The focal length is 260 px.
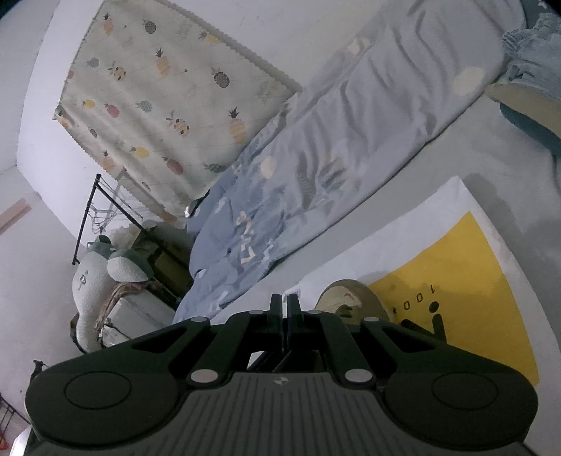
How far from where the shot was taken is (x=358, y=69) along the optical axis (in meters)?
0.673

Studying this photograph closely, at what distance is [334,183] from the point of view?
0.666 meters

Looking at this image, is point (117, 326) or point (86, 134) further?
point (86, 134)

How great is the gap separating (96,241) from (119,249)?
34.7 cm

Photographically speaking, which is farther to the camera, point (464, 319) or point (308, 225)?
point (308, 225)

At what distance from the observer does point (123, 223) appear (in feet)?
5.296

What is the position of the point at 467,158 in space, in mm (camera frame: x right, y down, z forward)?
(292, -122, 319)

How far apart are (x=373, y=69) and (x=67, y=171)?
2.192 metres

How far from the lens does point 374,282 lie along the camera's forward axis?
0.320 meters

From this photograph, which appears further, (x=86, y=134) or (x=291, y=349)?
(x=86, y=134)

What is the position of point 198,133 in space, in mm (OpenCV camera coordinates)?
(-436, -554, 1272)

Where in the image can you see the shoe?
[345,296]

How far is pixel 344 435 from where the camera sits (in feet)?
0.121

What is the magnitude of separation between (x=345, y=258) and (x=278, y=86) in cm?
101.5

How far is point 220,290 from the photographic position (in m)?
0.866

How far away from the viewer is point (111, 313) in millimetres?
1112

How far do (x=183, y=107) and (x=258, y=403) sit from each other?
145.9 cm

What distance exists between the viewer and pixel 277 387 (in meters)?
0.053
